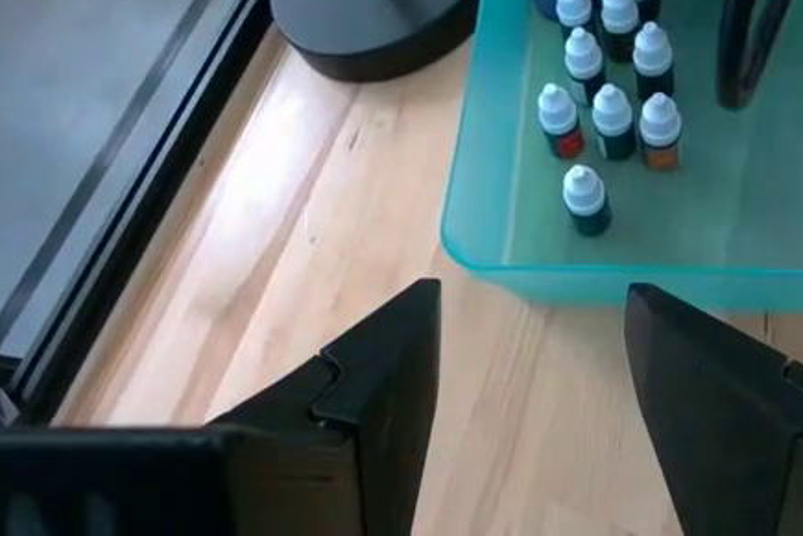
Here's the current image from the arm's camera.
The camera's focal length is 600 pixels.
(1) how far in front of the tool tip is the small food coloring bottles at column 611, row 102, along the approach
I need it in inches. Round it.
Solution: The small food coloring bottles at column 611, row 102 lies ahead of the gripper tips, along the gripper axis, by 7 in.
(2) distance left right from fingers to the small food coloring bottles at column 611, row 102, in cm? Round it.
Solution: Seen from the wrist camera, the small food coloring bottles at column 611, row 102 is offset from the fingertips by 4 cm to the right.
